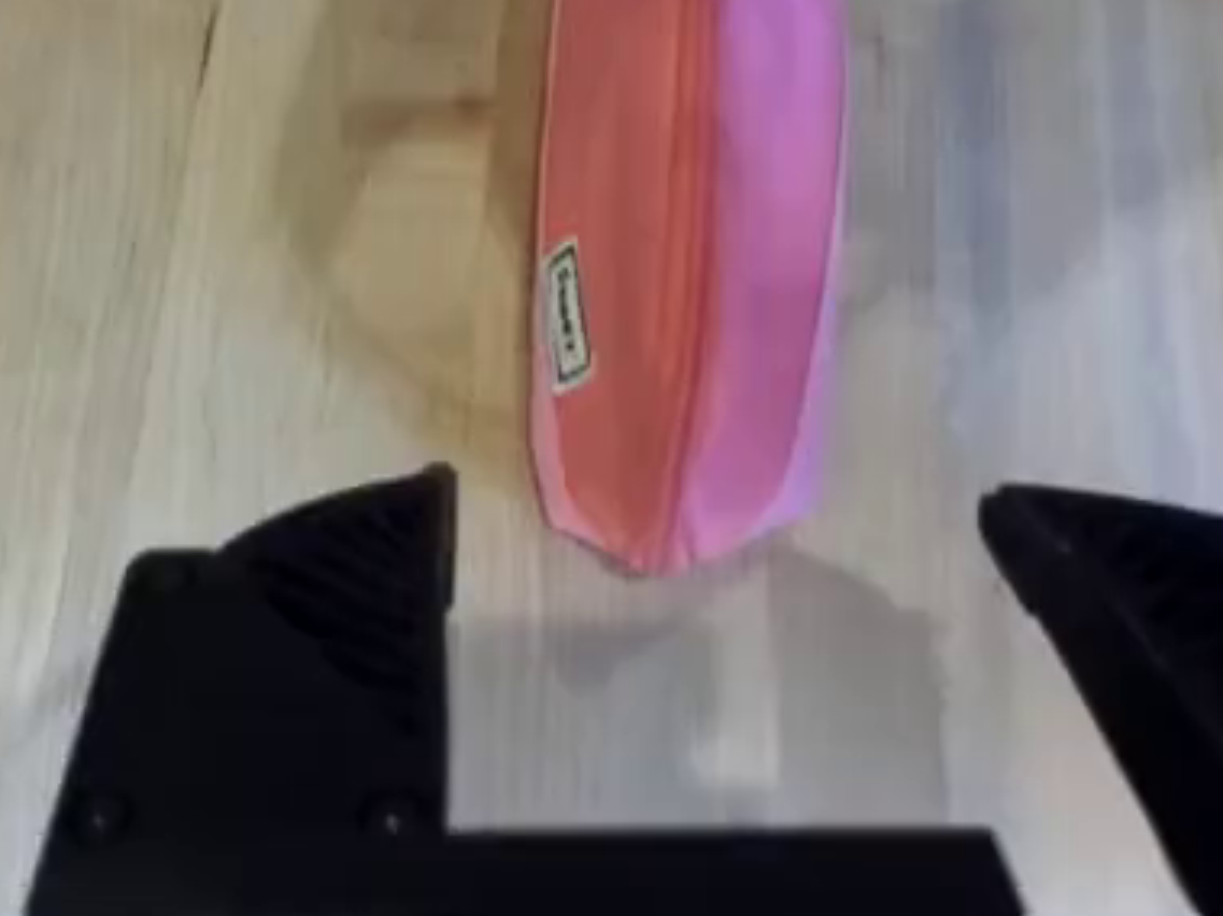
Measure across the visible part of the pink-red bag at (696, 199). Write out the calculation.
Physical span ≈ 7.7 cm
Edges: (540, 190), (839, 208)
Span in the image = √((839 − 540)² + (208 − 190)²) = 300 px
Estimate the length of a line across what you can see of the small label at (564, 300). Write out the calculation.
Physical span ≈ 3.6 cm
Edges: (559, 247), (574, 385)
Span in the image = √((574 − 559)² + (385 − 247)²) = 139 px
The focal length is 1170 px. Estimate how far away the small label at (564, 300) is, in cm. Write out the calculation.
Distance from the camera = focal length × physical span / span in the image = 1170 × 3.6 / 139 = 30.3 cm
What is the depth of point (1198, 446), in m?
0.341
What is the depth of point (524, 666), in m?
0.322
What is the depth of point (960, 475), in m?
0.337
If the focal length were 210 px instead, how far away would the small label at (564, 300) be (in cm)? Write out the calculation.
Distance from the camera = focal length × physical span / span in the image = 210 × 3.6 / 139 = 5.4 cm
